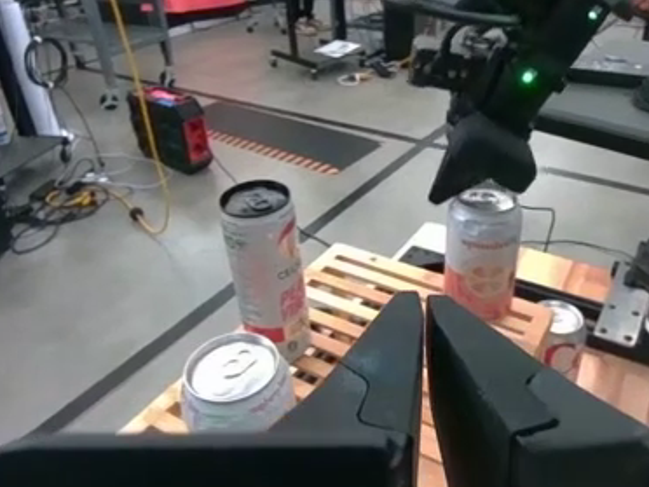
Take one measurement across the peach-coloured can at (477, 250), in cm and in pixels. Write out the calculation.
Physical size ≈ 6.2 cm
Endpoints: (446, 248), (519, 254)
Size in the image = √((519 - 446)² + (254 - 248)²) = 73 px
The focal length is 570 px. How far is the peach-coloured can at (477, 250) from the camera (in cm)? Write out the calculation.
Distance from the camera = focal length × physical size / size in the image = 570 × 6.2 / 73 = 48.4 cm
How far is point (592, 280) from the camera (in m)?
0.847
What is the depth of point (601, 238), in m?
2.509
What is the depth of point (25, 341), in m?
2.005
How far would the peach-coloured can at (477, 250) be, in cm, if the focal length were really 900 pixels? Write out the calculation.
Distance from the camera = focal length × physical size / size in the image = 900 × 6.2 / 73 = 76.4 cm
